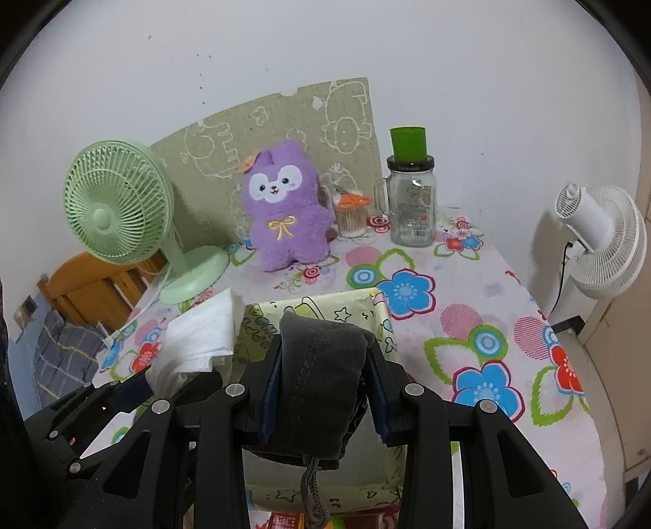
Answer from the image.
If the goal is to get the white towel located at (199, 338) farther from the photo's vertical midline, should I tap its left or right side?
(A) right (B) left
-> A
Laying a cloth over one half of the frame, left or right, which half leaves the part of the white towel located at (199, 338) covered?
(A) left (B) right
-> A
